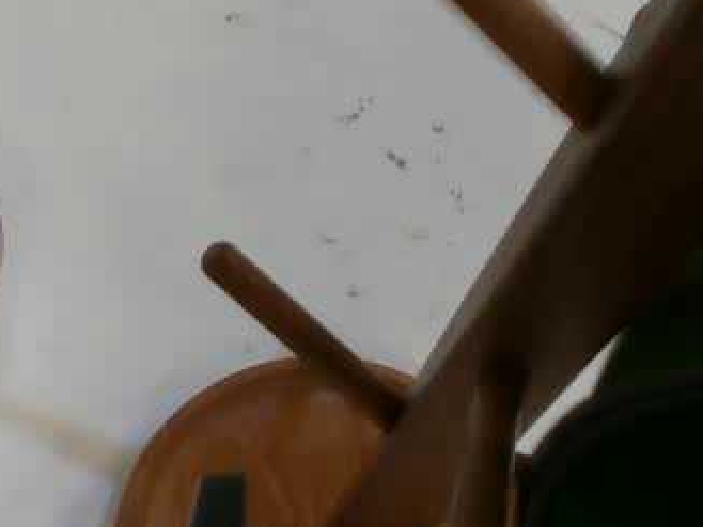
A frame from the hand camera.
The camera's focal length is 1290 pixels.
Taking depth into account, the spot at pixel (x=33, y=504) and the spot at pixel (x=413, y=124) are 22.2 cm apart.
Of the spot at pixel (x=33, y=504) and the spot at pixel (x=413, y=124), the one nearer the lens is the spot at pixel (x=33, y=504).
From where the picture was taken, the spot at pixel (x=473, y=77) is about 56.1 cm away.
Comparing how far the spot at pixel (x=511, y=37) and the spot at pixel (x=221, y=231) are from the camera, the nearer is the spot at pixel (x=511, y=37).
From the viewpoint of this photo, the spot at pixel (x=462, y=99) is 55.5 cm away.
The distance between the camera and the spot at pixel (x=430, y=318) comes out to 49.9 cm.
